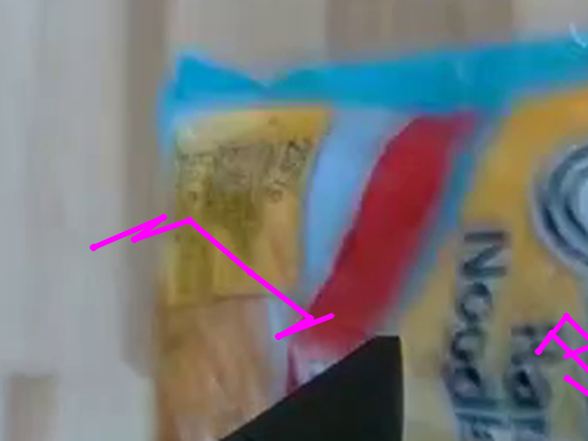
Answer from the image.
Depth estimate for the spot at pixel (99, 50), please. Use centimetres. 20.8 centimeters.
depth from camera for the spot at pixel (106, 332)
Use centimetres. 19.6 centimeters.
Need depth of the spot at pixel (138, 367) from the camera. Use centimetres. 19.0 centimeters.
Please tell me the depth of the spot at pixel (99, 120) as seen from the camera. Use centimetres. 20.5 centimeters.
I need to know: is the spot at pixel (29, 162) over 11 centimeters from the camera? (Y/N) Y.
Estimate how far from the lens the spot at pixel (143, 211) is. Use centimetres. 19.5 centimeters.
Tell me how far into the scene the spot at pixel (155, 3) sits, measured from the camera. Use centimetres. 20.2 centimeters.
